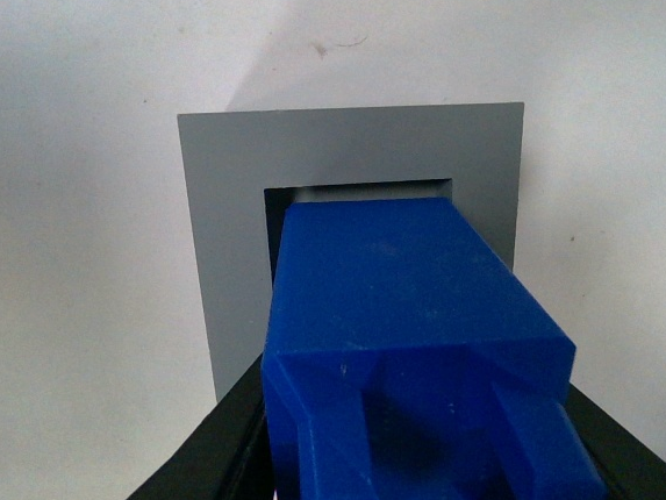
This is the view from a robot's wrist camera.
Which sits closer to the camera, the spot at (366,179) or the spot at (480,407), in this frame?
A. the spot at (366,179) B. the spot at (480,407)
B
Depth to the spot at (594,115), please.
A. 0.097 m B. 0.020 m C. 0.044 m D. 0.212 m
D
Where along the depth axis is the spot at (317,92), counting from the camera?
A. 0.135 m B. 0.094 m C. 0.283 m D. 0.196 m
D
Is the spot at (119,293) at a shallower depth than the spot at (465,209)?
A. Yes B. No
B
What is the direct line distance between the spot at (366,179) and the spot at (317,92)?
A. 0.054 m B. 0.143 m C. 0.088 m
C
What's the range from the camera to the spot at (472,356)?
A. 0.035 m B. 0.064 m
B
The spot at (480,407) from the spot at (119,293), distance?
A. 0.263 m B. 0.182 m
B
